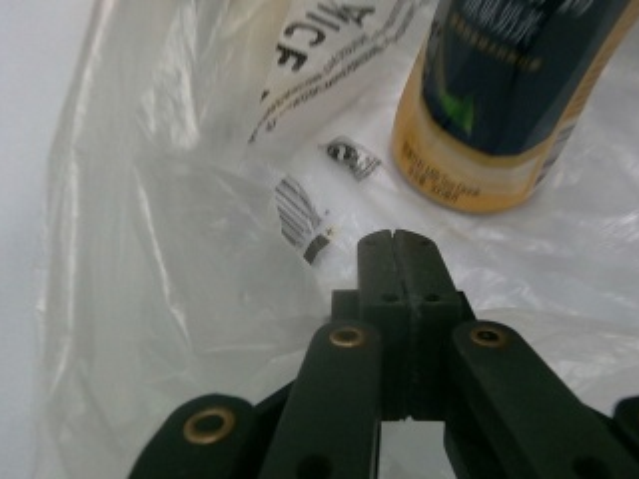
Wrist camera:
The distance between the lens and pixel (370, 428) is 5.3 centimetres.
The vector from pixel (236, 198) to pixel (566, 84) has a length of 10.7 centimetres.
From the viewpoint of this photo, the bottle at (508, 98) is 11.9 centimetres away.
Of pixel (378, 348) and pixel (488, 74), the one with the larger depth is pixel (488, 74).
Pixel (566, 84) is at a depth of 11.4 centimetres.
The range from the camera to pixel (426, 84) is 13.7 centimetres.
